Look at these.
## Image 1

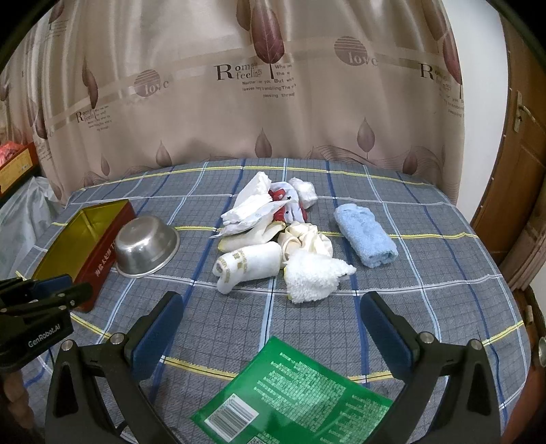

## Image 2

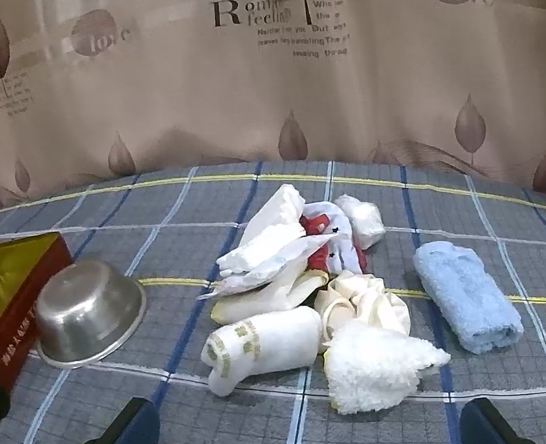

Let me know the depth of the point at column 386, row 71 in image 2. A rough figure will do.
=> Roughly 457 mm
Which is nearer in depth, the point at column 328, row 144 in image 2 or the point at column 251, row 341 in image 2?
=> The point at column 251, row 341 in image 2
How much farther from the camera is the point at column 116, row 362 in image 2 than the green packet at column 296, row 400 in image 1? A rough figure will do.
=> 159 mm
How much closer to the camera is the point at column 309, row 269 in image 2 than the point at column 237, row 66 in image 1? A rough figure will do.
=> 64 mm
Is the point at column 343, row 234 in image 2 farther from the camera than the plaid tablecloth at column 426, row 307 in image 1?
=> Yes
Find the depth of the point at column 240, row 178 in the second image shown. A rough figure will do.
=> Roughly 523 mm
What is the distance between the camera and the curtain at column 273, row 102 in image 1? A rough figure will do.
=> Roughly 415 mm
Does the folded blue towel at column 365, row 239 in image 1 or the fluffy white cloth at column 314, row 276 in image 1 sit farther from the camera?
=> The folded blue towel
